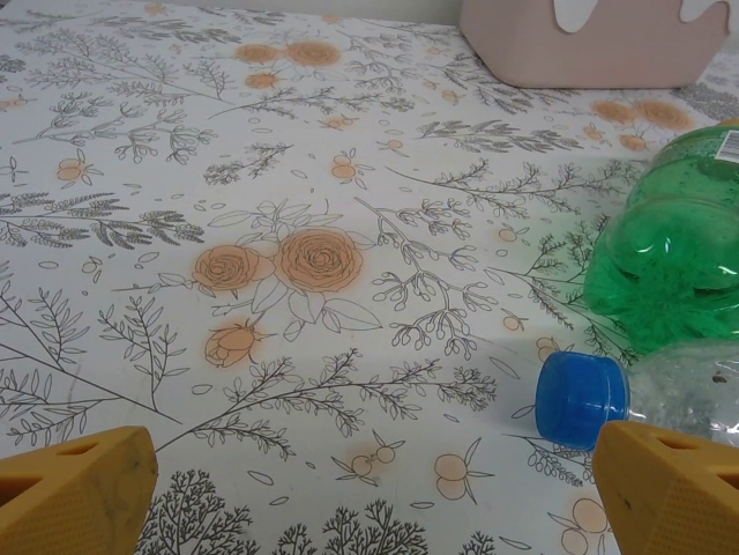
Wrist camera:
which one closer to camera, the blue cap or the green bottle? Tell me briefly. The blue cap, I think.
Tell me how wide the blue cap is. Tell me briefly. Best guess: 2.8 cm.
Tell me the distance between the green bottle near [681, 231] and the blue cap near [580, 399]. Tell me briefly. About 7.7 cm, straight-line.
